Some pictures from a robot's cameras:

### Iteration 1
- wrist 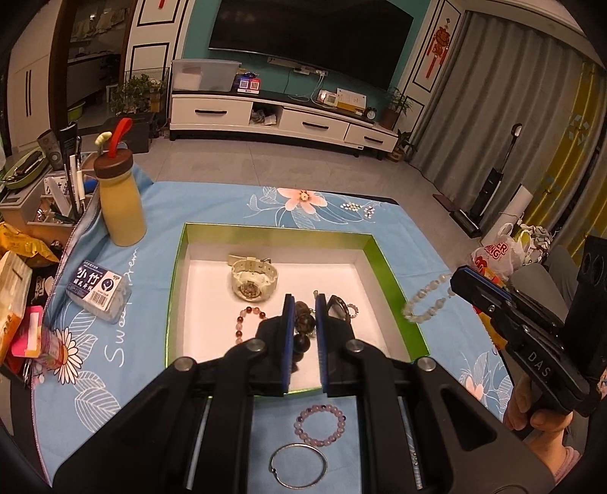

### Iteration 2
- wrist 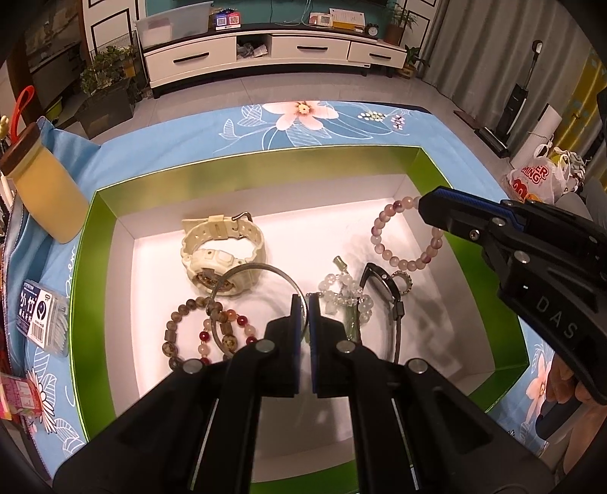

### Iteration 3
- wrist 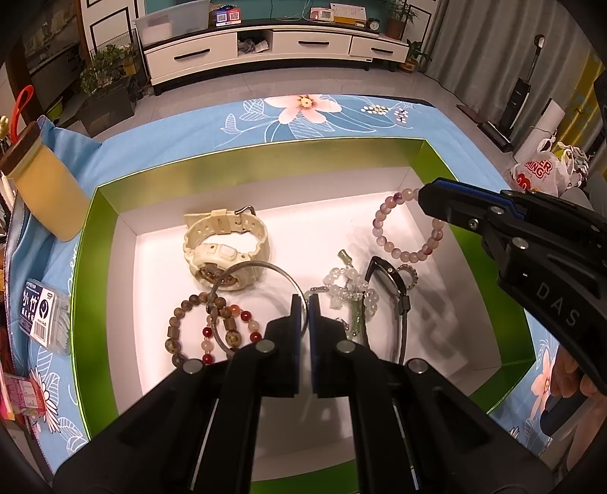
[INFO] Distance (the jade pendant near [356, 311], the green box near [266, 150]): 13 cm.
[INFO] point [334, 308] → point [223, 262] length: 9 cm.
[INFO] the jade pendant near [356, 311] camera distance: 16 cm.
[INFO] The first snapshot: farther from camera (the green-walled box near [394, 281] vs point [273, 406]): The green-walled box near [394, 281].
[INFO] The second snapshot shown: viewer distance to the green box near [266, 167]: 16 cm.
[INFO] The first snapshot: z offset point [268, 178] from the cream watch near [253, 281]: 115 cm.
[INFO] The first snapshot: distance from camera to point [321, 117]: 171 cm.
